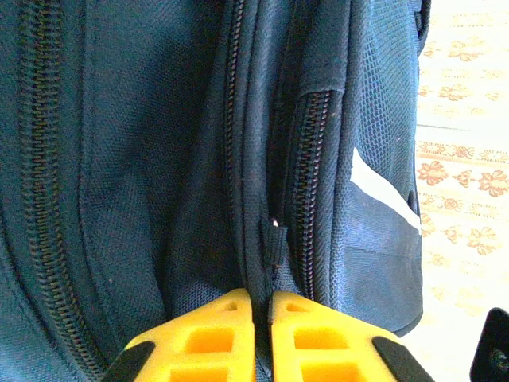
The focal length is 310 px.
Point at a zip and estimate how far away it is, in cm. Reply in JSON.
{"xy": [312, 130], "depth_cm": 8.1}
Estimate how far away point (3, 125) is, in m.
0.071
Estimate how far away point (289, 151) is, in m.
0.085
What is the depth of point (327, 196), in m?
0.083
